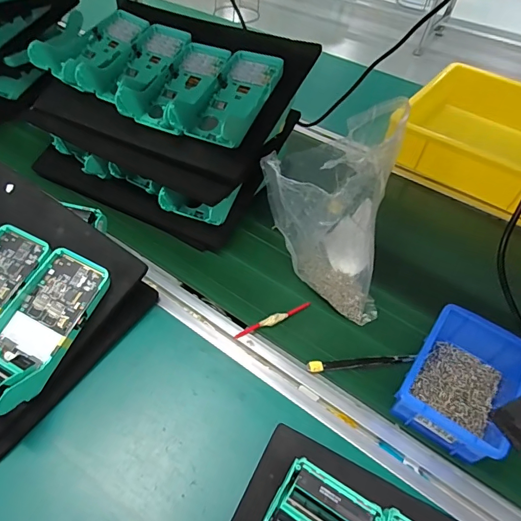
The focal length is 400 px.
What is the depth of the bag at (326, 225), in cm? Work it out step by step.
Edges: (396, 98), (359, 325)
Real size ≈ 27.0 cm
Apparent size = sqrt((396 - 359)^2 + (325 - 98)^2) = 230 px
Distance = focal length * real size / apparent size = 400 * 27.0 / 230 = 47.0 cm
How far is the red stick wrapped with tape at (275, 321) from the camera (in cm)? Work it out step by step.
Edges: (234, 339), (309, 302)
Real size ≈ 10.2 cm
Apparent size = sqrt((309 - 234)^2 + (339 - 302)^2) = 84 px
Distance = focal length * real size / apparent size = 400 * 10.2 / 84 = 48.6 cm
